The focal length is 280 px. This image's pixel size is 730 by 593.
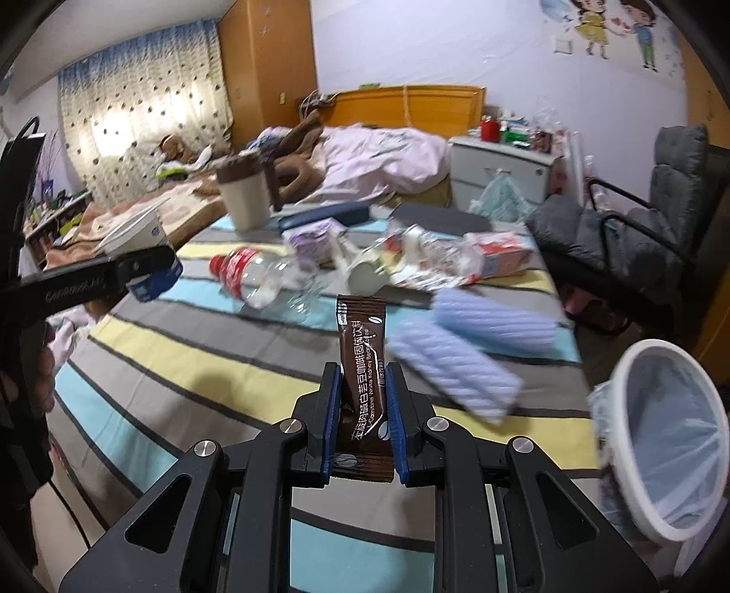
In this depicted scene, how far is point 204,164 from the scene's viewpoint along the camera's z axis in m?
1.85

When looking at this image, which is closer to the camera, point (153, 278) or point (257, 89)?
point (153, 278)

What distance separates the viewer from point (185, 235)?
19.57 inches

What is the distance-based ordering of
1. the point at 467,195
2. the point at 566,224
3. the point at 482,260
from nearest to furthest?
the point at 482,260
the point at 566,224
the point at 467,195

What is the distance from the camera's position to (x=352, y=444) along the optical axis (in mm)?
94

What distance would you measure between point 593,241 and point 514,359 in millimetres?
520

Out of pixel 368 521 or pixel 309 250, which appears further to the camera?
pixel 309 250

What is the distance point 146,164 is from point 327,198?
87.05 inches

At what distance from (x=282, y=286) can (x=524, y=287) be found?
0.828ft

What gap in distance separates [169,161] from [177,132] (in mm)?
281

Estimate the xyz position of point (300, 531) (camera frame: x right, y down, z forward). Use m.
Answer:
(-0.032, 0.131, 0.118)

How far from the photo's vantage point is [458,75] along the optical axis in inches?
40.15

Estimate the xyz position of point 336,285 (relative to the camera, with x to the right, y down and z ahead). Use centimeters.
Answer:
(-2.3, -1.8, 30.1)

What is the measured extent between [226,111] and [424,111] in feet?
6.00

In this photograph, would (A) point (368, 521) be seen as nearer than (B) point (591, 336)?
Yes

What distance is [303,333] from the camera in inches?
9.76

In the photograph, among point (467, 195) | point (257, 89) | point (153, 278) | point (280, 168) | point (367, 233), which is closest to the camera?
point (153, 278)

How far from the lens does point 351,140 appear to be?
112.3 cm

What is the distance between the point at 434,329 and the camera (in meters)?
0.20

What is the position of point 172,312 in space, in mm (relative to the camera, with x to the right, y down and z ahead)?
(-223, 12, 285)

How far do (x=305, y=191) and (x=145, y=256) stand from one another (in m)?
0.62

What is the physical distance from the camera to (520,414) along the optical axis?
16.5 cm

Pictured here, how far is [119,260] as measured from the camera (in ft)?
0.37
